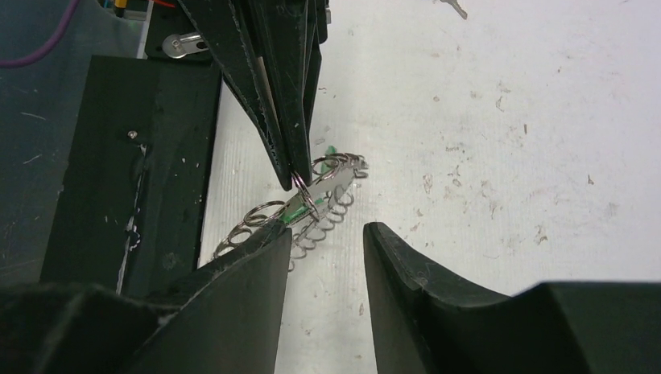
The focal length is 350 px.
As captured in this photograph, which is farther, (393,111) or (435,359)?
(393,111)

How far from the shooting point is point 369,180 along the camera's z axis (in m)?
0.37

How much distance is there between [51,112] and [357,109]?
314 mm

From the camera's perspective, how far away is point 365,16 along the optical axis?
0.42 m

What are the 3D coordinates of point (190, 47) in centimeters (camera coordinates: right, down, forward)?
(-15.2, -15.1, 37.7)

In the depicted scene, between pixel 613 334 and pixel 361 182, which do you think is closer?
pixel 613 334

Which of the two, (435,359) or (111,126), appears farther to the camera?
(111,126)

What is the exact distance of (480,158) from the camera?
0.39 meters

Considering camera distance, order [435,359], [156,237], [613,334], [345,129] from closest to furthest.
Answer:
[613,334], [435,359], [156,237], [345,129]

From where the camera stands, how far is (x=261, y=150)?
1.191 feet

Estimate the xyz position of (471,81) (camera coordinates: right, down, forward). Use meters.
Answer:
(0.166, -0.124, 0.408)

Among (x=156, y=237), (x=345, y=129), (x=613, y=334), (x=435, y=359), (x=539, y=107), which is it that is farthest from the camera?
(x=539, y=107)

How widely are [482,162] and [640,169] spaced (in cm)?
19.5

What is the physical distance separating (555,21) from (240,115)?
415 mm

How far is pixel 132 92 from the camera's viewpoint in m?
0.36

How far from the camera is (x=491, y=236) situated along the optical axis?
1.195ft

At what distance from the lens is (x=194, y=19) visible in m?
0.13

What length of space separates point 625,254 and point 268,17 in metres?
0.44

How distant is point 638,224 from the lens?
0.38 meters

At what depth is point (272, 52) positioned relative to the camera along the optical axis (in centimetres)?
13.7

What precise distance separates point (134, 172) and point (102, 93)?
94mm

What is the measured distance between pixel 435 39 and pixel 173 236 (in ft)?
1.20

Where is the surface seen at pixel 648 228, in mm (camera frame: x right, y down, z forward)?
(355, 46, 384)
